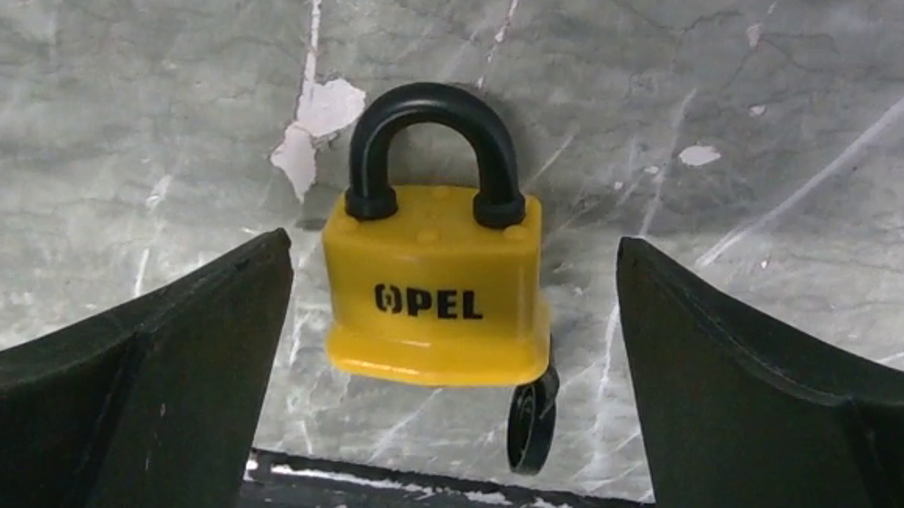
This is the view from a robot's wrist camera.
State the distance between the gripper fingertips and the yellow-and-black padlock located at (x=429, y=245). 1.8 cm
